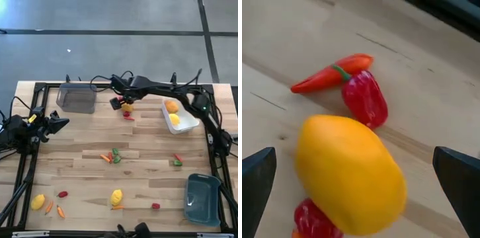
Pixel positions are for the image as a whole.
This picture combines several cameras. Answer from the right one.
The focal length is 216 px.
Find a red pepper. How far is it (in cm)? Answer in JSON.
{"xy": [364, 98], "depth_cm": 13.6}
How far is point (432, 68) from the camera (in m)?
0.15
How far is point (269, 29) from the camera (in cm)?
15.2
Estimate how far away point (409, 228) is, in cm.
15.6
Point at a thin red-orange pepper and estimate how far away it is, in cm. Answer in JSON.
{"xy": [331, 75], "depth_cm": 14.2}
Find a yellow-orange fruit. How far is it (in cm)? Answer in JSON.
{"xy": [350, 175], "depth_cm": 10.4}
